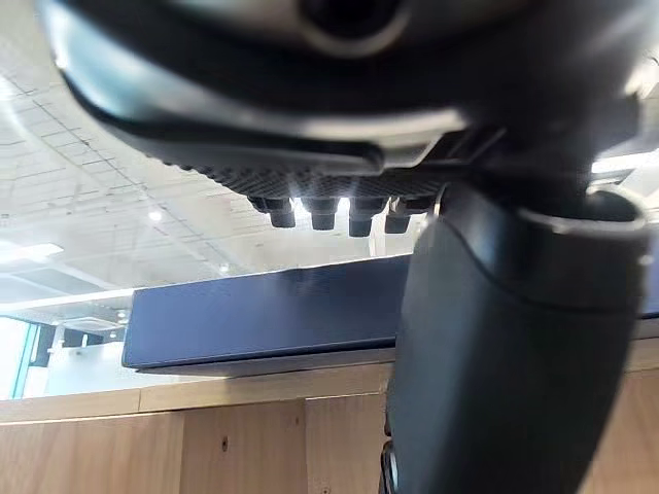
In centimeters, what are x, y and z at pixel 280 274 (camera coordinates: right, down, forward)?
(-2.6, 0.5, 12.9)

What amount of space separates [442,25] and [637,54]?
25mm

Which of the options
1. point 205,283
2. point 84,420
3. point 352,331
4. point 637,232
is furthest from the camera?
point 84,420

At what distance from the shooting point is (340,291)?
119 millimetres

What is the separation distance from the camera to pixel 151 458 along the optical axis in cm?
18.5

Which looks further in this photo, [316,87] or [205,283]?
[205,283]

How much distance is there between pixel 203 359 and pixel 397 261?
0.083 metres

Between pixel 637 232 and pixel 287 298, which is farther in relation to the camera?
pixel 287 298

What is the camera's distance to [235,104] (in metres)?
0.045

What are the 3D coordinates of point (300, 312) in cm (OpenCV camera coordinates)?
(-1.7, 1.9, 11.8)

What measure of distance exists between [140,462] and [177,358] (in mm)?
115

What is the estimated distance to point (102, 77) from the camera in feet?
0.142

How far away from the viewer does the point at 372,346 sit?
0.355ft

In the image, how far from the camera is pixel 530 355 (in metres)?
0.044

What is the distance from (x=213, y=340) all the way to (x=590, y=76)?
0.415ft

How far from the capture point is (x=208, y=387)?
207 millimetres

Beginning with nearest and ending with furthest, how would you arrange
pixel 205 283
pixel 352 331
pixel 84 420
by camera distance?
pixel 352 331 < pixel 205 283 < pixel 84 420

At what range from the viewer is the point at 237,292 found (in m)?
0.128

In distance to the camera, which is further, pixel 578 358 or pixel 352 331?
pixel 352 331

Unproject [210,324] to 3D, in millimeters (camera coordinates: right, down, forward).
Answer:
(-53, 25, 122)

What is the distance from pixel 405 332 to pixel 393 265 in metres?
0.051

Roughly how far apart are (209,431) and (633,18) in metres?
0.286

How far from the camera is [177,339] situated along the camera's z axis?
0.122m
